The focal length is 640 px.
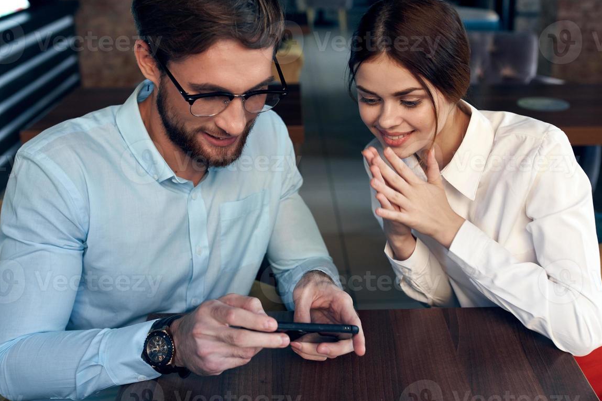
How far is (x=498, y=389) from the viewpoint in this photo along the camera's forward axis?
3.51ft

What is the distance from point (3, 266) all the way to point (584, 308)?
111 centimetres

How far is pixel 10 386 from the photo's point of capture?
1.19 m

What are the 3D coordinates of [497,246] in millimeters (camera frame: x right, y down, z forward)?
(407, 96, 1315)

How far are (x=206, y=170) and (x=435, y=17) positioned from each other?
2.10 feet

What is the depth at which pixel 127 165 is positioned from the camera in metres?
1.39

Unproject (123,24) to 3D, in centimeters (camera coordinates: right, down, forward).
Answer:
(-147, -146, 533)

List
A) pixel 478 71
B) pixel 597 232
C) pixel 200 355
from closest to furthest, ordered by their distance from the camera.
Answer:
pixel 200 355 < pixel 597 232 < pixel 478 71

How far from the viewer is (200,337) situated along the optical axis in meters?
1.06

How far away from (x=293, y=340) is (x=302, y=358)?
4 centimetres

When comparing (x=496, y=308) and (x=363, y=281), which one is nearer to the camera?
(x=496, y=308)

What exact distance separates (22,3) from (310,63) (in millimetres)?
3881

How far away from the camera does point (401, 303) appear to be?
9.05 feet

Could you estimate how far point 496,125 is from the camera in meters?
1.55

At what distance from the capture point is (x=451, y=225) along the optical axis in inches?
51.8

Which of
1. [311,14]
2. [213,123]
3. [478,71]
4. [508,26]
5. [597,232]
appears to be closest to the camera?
[213,123]

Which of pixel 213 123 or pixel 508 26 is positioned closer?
pixel 213 123

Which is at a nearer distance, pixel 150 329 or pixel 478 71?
pixel 150 329

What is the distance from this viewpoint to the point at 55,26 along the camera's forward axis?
480 centimetres

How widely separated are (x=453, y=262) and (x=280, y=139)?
571 millimetres

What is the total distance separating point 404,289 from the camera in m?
1.60

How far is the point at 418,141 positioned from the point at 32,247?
885 mm

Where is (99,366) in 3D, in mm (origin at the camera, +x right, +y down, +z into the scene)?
(-358, 295, 1158)
